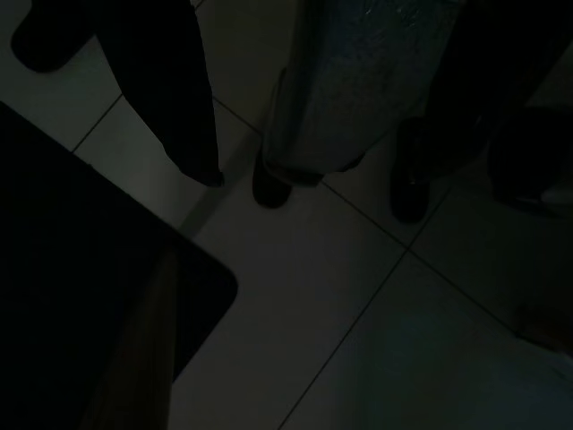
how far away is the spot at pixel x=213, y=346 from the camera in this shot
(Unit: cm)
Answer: I'd estimate 62.1 centimeters.
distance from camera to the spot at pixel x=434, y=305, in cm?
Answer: 65.2 centimeters from the camera.
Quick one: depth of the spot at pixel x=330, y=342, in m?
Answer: Looks like 0.640 meters.
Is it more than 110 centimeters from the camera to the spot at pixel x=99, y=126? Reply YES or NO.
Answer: NO
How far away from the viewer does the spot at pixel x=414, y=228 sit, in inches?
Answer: Close to 25.6 inches.
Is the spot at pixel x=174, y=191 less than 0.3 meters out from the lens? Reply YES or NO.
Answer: NO
